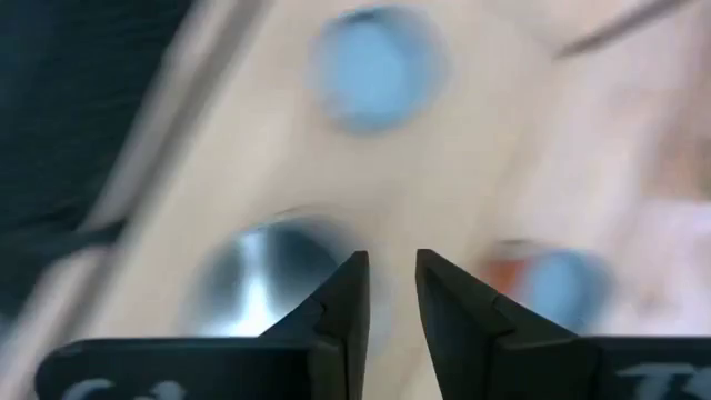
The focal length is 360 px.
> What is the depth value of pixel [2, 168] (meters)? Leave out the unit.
0.226
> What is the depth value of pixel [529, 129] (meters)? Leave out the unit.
0.241
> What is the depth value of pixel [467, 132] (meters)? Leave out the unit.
0.237
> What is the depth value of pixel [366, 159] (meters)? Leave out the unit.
0.230
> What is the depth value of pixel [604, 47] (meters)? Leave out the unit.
0.294
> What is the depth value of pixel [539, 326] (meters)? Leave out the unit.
0.061
